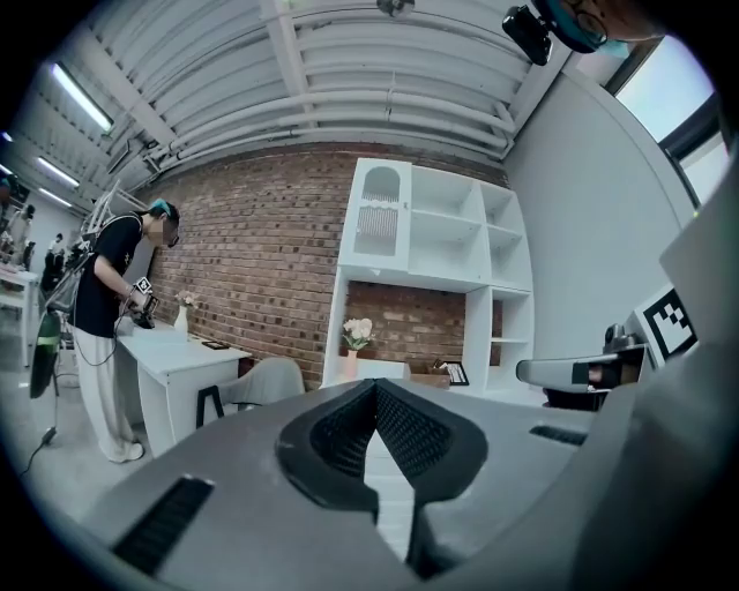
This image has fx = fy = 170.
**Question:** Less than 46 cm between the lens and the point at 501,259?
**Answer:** No.

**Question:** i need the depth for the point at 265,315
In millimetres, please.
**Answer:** The camera is separated from the point at 265,315 by 1013 mm.

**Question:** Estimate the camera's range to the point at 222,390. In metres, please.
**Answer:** The z-distance from the camera to the point at 222,390 is 0.617 m.

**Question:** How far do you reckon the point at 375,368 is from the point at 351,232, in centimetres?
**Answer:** The point at 375,368 and the point at 351,232 are 69.6 cm apart.

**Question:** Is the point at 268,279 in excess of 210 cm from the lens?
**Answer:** No.

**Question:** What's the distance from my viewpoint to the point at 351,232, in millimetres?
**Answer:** The point at 351,232 has a depth from the camera of 749 mm.

